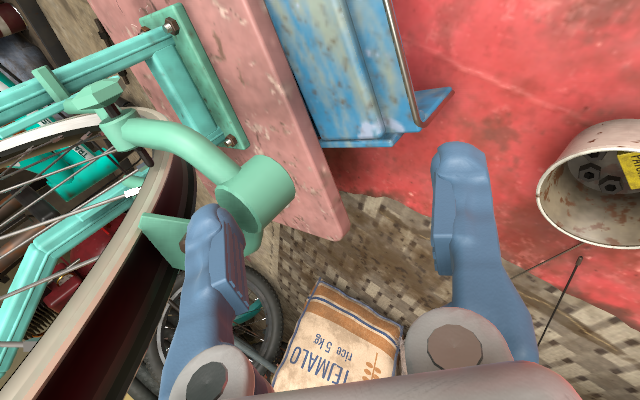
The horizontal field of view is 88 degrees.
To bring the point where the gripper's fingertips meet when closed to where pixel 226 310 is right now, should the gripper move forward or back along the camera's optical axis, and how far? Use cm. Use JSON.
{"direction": "back", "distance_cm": 2.7}

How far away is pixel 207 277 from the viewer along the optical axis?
0.10 meters

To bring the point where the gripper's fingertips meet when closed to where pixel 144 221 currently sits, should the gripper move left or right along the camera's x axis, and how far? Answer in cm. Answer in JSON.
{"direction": "left", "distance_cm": 7.0}

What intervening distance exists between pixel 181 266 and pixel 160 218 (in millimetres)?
25

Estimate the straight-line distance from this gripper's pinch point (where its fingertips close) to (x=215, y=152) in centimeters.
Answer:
4.9

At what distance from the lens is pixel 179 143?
4.98 inches

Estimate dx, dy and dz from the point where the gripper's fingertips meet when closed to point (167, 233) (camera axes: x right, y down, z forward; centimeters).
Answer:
(-6.3, 1.4, 0.6)

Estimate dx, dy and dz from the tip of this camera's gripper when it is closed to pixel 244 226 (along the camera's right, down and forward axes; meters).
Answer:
(-0.036, 0.012, 0.018)

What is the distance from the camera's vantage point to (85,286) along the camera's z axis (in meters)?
0.11

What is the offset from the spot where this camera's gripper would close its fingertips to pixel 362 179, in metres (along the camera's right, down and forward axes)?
(0.057, -0.028, 0.349)

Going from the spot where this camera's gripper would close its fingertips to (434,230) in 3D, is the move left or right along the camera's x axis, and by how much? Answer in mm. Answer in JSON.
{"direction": "right", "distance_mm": 26}

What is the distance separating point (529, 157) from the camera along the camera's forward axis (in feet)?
1.01

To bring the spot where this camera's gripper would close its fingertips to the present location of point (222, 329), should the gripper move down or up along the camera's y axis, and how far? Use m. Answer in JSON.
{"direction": "down", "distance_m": 0.035}

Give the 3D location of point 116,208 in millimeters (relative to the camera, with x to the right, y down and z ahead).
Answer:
(-189, 8, 308)

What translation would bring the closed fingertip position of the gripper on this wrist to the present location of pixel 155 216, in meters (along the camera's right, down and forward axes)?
(-0.066, 0.007, 0.003)

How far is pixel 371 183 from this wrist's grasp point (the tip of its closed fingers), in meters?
0.35

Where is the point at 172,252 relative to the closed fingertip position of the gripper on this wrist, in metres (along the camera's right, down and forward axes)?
(-0.064, 0.022, 0.012)

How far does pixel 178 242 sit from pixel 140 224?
0.61 inches

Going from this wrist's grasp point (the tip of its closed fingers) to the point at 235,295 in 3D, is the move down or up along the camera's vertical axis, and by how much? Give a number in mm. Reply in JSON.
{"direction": "down", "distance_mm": 29}

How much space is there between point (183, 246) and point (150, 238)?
16 millimetres
